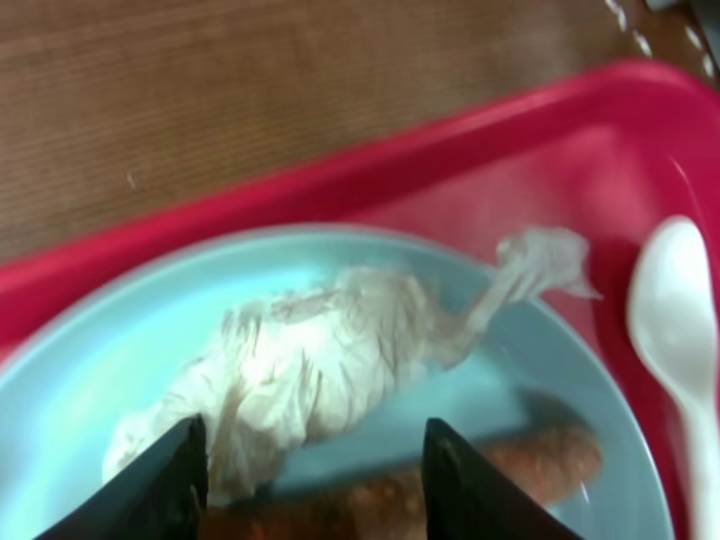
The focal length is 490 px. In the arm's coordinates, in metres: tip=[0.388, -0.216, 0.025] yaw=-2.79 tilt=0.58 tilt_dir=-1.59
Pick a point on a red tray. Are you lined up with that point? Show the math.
Red tray: pixel (614, 150)
Spot straight below the gripper: (299, 429)
Gap right in the picture ≈ 0.106 m
Gap up in the picture ≈ 0.078 m
Picture right, in the arm's axes = (cos(yaw), sin(yaw)) = (cos(-2.79), sin(-2.79)) = (-0.939, -0.344)
Picture up, in the arm's axes = (-sin(yaw), cos(yaw)) = (0.344, -0.939)
Move = gap right × picture right + gap up × picture up = 0.106 × (-0.939, -0.344) + 0.078 × (0.344, -0.939) = (-0.073, -0.110) m
Goal = tip + move = (0.388, -0.216) + (-0.073, -0.110) = (0.315, -0.326) m
Length of the move = √((-0.073)² + (-0.110)²) = 0.132 m
Lined up (within 0.02 m)? 0.132 ≥ 0.02, so no
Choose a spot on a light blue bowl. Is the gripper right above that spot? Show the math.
Light blue bowl: pixel (8, 471)
Spot straight below the gripper: (299, 429)
Gap right in the picture ≈ -0.061 m
Gap up in the picture ≈ -0.009 m
Picture right, in the arm's axes = (cos(yaw), sin(yaw)) = (cos(-2.79), sin(-2.79)) = (-0.939, -0.344)
Picture up, in the arm's axes = (-sin(yaw), cos(yaw)) = (0.344, -0.939)
Move = gap right × picture right + gap up × picture up = -0.061 × (-0.939, -0.344) + (-0.009) × (0.344, -0.939) = (0.054, 0.029) m
Goal = tip + move = (0.388, -0.216) + (0.054, 0.029) = (0.442, -0.187) m
Length of the move = √(0.054² + 0.029²) = 0.061 m
Lined up (within 0.02 m)? 0.061 ≥ 0.02, so no
